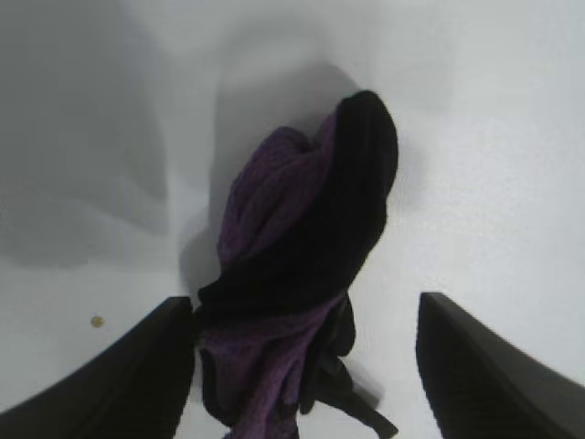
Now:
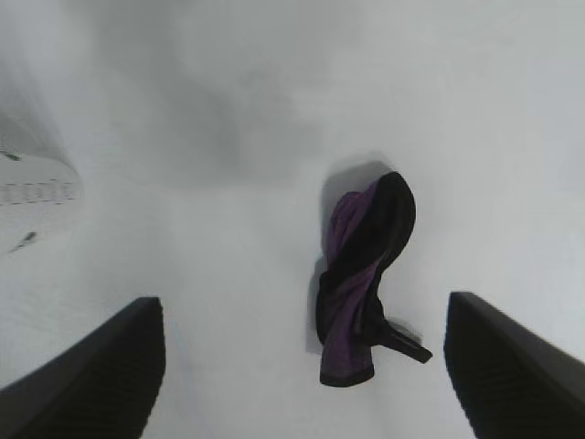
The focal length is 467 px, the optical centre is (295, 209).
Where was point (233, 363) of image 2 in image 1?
out of view
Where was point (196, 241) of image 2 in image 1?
out of view
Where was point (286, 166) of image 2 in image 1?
out of view
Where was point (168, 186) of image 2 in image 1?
out of view
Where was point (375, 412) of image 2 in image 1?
out of view
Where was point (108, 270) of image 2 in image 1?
out of view
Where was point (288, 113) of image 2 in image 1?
out of view
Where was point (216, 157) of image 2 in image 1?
out of view
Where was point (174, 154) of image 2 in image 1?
out of view
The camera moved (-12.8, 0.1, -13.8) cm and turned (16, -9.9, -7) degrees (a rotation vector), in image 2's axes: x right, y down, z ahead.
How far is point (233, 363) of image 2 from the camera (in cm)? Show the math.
In image 1: out of view, so can't triangulate
Depth by eye: about 32.9 cm
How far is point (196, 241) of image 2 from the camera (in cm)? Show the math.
In image 1: out of view, so can't triangulate
Depth by eye: about 32.7 cm
